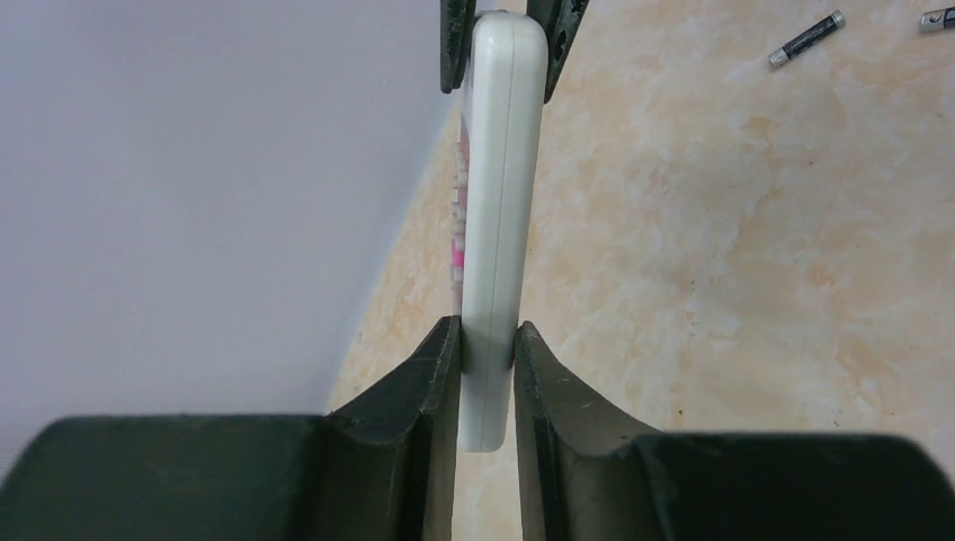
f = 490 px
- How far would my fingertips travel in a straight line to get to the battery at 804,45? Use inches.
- 12.1 inches
